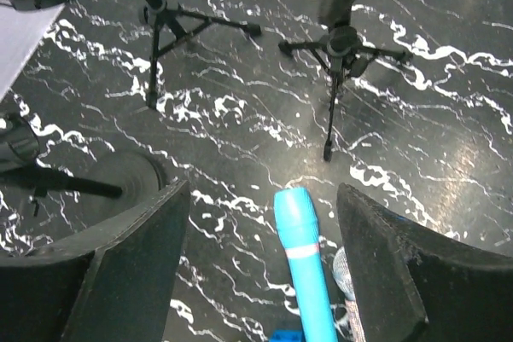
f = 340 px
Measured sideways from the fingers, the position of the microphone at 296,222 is 3.2cm to the right.
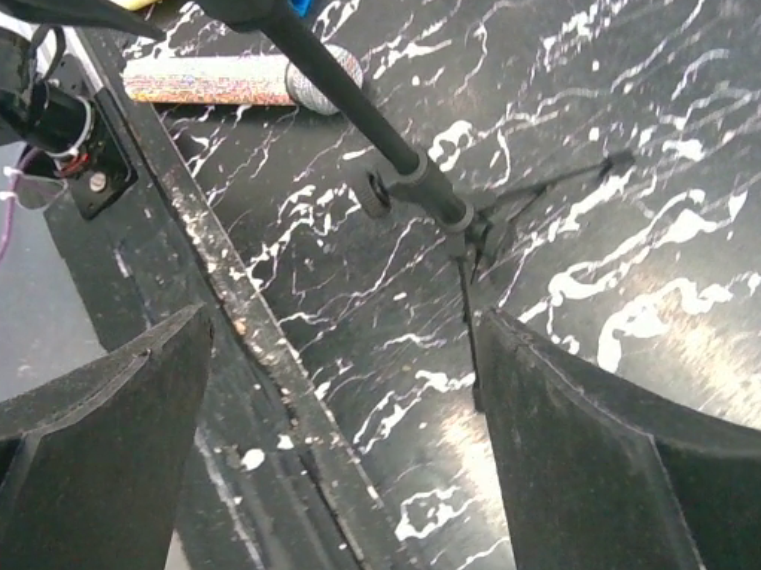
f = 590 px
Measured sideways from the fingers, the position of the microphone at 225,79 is 9.8cm to the left.
